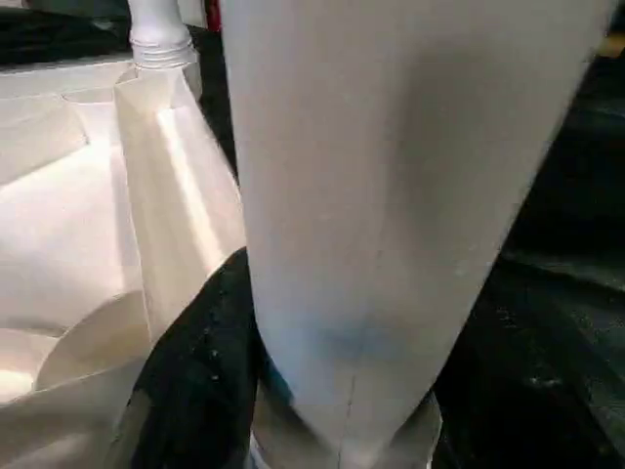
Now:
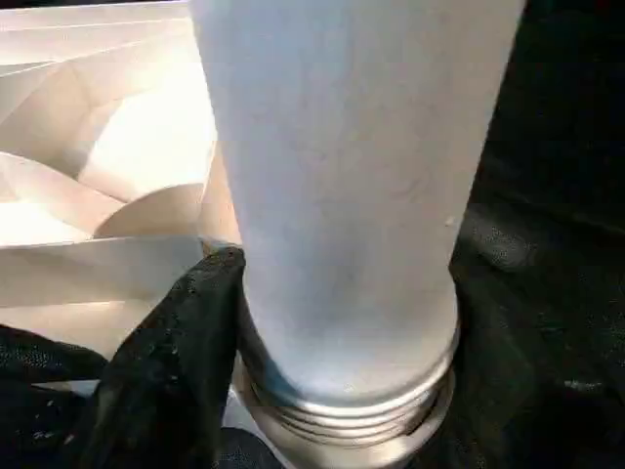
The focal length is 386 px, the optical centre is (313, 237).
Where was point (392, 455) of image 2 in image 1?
out of view
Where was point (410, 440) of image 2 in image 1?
out of view
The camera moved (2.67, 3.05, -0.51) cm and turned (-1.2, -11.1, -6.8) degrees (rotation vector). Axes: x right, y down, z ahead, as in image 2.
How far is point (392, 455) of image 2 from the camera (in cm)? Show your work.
Match in image 1: out of view, so can't triangulate
Depth ~ 7.8 cm
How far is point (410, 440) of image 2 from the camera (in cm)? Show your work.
Match in image 1: out of view, so can't triangulate
Depth ~ 7.8 cm
